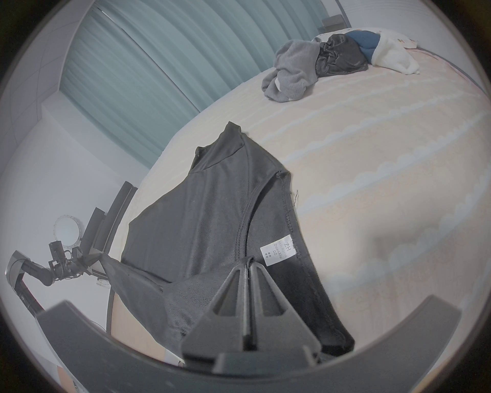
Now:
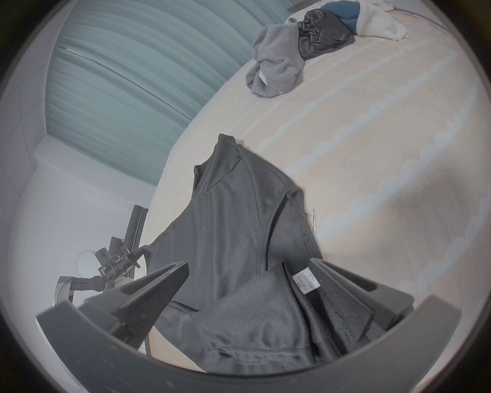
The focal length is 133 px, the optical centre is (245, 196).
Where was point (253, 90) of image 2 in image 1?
[266, 93]
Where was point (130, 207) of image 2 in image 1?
[120, 183]
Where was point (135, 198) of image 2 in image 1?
[127, 175]
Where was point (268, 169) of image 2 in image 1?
[264, 155]
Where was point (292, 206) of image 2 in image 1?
[280, 185]
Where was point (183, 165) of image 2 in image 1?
[184, 150]
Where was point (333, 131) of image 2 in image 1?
[325, 134]
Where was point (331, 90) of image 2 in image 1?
[332, 104]
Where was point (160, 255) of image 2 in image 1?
[143, 227]
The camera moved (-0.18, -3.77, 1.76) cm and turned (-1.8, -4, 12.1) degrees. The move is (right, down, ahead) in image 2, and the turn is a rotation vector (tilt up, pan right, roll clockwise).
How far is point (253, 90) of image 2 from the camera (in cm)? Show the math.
In image 1: (266, 93)
Lens distortion: too large to triangulate
Depth by eye ≈ 27.0 cm
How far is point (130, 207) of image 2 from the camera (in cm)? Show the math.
In image 1: (120, 183)
Lens distortion: too large to triangulate
Depth by eye ≈ 189.1 cm
